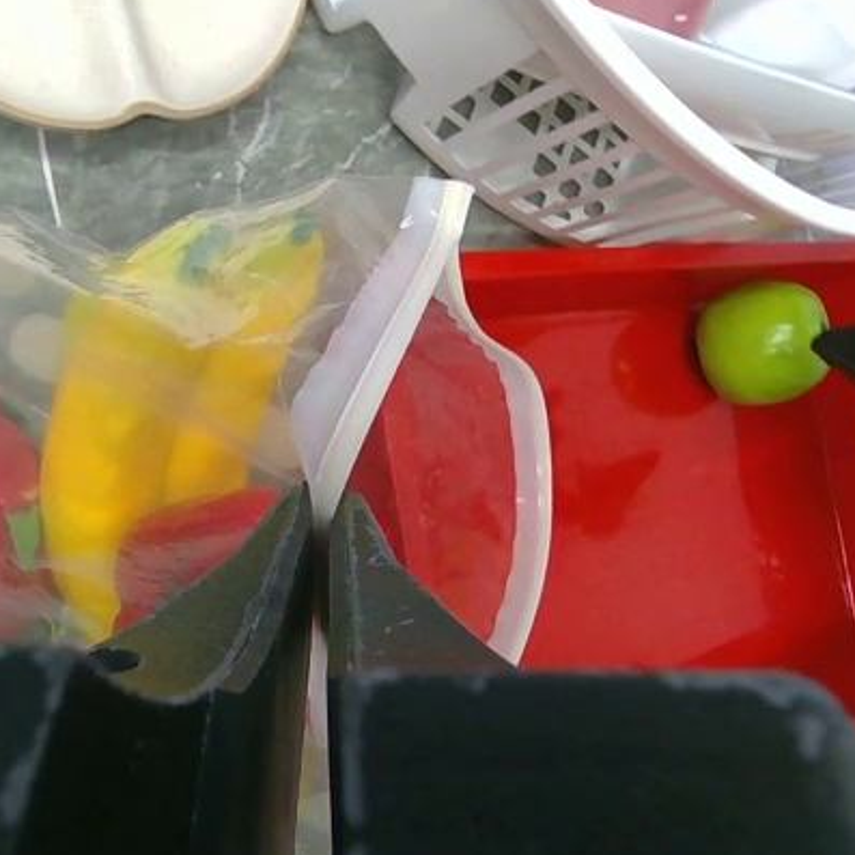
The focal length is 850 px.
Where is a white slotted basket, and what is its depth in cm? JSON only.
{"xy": [537, 100], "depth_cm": 37.3}
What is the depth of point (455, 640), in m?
0.082
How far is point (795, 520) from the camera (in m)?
0.589
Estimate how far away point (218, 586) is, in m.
0.097
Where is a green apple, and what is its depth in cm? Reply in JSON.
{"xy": [757, 332], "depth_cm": 50.0}
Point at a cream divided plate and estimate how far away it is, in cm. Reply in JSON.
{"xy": [72, 5], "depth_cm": 35.4}
